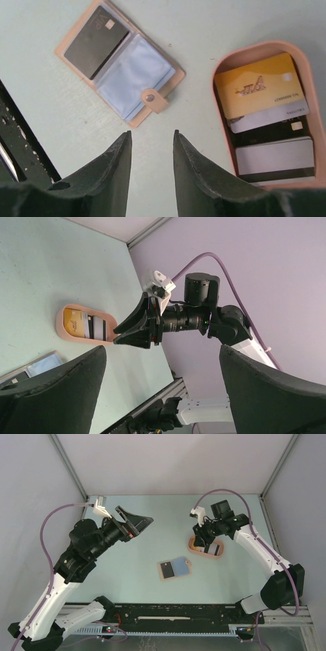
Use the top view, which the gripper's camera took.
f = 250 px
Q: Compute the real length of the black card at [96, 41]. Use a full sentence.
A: The longest side of the black card at [96, 41] is approximately 84mm.
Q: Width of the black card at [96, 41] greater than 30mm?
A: yep
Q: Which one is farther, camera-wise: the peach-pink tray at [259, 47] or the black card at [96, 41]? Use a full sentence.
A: Of the pair the peach-pink tray at [259, 47] and the black card at [96, 41], the one farther out is the black card.
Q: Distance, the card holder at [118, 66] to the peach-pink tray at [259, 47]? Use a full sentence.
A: The segment joining the card holder at [118, 66] and the peach-pink tray at [259, 47] has a length of 173mm.
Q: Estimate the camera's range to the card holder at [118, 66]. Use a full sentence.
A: Along the camera's viewing axis, the card holder at [118, 66] is 327mm out.
